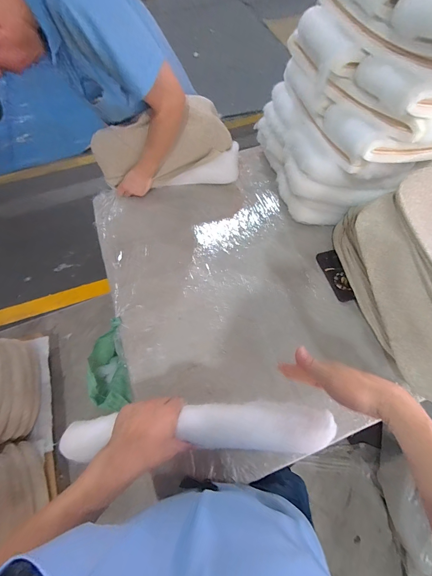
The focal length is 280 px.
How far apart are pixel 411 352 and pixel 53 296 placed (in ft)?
6.125

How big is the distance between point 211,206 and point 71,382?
120.6cm

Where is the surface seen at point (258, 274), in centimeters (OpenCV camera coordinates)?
(12.5, -3.8, 82.2)

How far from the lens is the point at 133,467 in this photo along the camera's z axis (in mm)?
378

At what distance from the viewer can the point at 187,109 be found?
0.802 meters

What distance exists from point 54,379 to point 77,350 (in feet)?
0.685

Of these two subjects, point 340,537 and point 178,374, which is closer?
point 178,374

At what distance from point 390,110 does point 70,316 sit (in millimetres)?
1732

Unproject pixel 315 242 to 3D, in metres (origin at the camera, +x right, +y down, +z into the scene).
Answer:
(0.310, -0.141, 0.868)

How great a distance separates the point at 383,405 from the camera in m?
0.338

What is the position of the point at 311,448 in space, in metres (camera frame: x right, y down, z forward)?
(0.158, 0.265, 0.453)

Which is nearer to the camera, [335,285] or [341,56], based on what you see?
[341,56]

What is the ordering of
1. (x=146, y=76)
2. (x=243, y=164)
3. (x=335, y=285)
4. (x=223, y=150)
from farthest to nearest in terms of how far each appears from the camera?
1. (x=243, y=164)
2. (x=223, y=150)
3. (x=335, y=285)
4. (x=146, y=76)

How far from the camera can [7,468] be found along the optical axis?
1035 mm

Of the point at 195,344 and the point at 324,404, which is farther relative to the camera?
the point at 195,344

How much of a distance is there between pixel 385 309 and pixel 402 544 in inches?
39.98

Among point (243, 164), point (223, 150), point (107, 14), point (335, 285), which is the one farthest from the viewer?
point (243, 164)

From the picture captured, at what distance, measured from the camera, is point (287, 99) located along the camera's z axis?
845 millimetres

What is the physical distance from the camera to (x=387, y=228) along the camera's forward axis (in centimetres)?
61.1

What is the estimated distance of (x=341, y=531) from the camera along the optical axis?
3.547 ft

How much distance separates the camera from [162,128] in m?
0.819

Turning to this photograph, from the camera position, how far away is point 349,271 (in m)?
0.761

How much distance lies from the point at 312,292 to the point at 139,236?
0.570 metres
